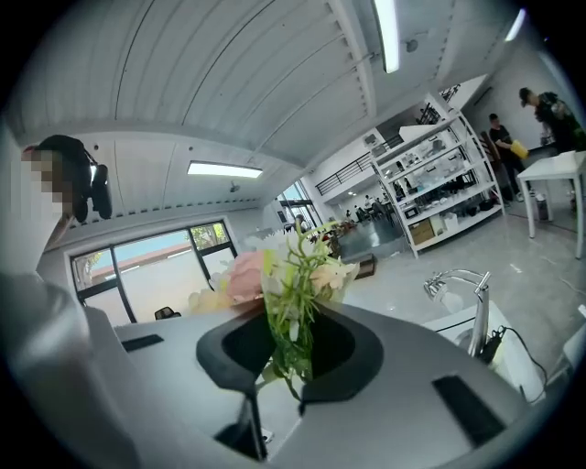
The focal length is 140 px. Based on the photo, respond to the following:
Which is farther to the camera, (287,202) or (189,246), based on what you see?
(287,202)

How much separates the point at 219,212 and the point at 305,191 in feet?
13.879

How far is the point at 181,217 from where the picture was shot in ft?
8.028

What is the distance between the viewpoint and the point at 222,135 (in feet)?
4.772

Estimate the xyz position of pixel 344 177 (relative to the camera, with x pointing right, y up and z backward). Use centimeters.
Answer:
(254.5, 271.1, -641.3)

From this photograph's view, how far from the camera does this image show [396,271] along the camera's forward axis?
1.941m

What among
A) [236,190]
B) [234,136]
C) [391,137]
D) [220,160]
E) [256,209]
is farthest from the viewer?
[391,137]

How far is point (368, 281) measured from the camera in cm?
216.9

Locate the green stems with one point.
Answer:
(291, 315)

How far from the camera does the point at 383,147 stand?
2027mm

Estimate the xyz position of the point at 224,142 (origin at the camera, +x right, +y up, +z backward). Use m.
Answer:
(-0.882, 1.135, -1.471)

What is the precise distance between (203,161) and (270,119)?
3.576 feet

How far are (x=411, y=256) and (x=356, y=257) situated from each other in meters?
1.195

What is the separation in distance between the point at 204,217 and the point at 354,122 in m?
3.966

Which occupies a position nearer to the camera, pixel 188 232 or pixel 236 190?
pixel 236 190

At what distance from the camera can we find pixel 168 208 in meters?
2.189

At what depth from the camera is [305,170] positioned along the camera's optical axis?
3.214 m

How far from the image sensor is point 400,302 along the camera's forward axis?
1300mm
